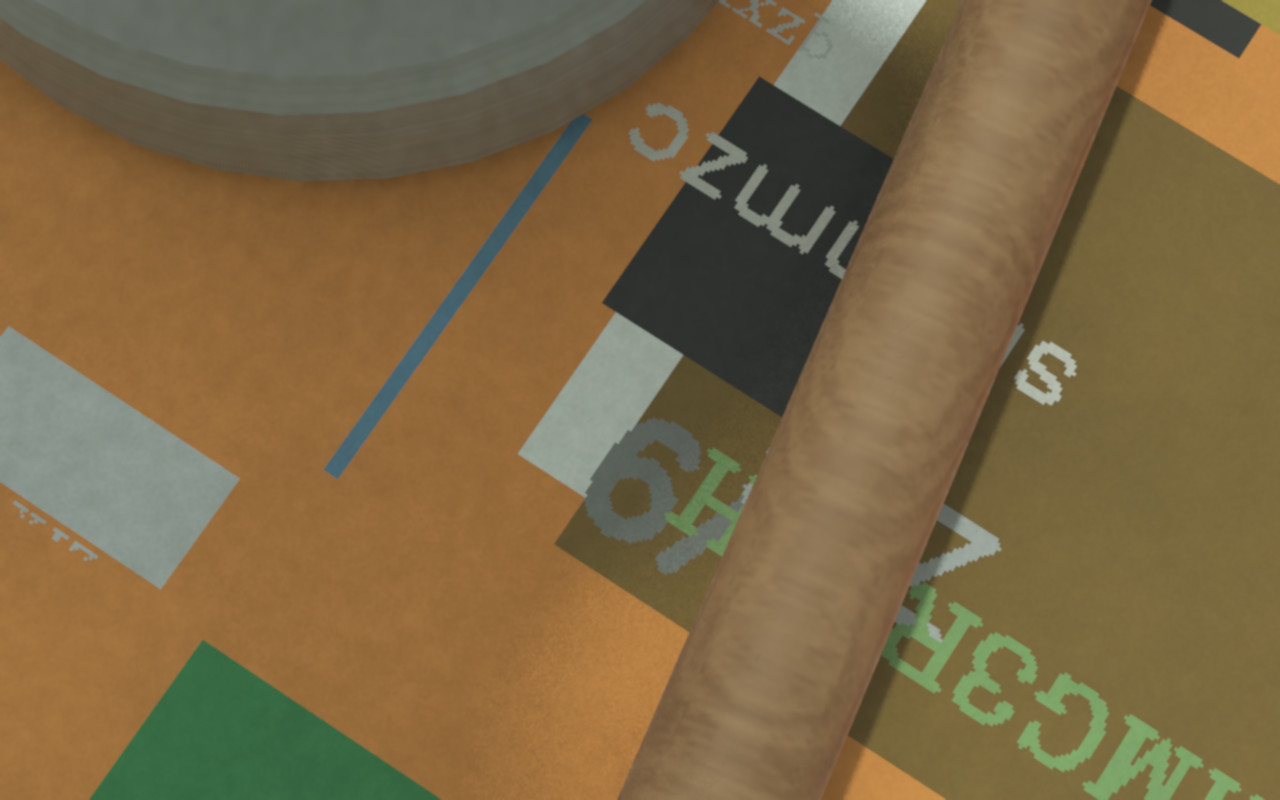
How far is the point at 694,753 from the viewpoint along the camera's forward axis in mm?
385

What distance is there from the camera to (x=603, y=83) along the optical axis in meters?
0.424

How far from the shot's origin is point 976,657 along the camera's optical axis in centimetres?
41.3

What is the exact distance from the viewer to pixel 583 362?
0.425 m

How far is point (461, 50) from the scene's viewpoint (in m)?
0.400

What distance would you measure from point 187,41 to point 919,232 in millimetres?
103

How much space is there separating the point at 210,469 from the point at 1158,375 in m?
0.136

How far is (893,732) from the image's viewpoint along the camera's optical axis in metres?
0.411

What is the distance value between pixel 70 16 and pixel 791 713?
0.443ft

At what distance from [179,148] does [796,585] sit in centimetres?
11.1

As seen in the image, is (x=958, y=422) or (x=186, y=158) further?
(x=186, y=158)

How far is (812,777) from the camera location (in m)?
0.389

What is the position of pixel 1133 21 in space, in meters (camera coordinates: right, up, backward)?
(0.070, 0.054, -0.419)

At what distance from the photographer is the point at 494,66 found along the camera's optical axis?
402 millimetres

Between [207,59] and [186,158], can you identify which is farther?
[186,158]

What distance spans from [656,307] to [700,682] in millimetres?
63

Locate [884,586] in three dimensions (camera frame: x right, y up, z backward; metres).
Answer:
(0.033, -0.025, -0.395)

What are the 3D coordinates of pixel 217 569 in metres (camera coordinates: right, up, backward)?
(-0.060, -0.024, -0.417)

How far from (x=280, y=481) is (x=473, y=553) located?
1.16 inches

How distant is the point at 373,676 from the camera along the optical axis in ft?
1.354
